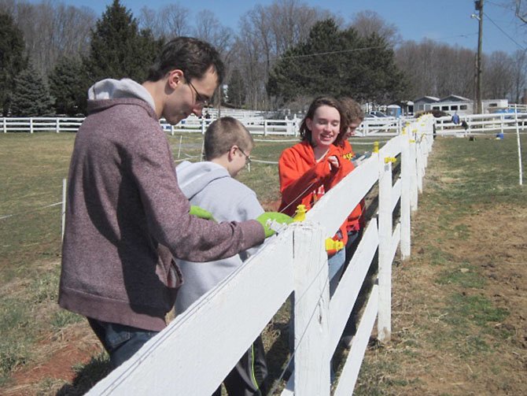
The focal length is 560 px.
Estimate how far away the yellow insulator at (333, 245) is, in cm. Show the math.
Edges: (325, 245), (344, 245)
Real size ≈ 6.9 cm
Apparent size = 344 - 325 = 19 px
Distance = focal length · real size / apparent size = 560 · 6.9 / 19 = 203.4 cm
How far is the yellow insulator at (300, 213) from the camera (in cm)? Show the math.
Edges: (303, 204), (298, 221)
Real size ≈ 5.8 cm
Apparent size = √((303 - 298)² + (221 - 204)²) = 18 px
Distance = focal length · real size / apparent size = 560 · 5.8 / 18 = 180.4 cm
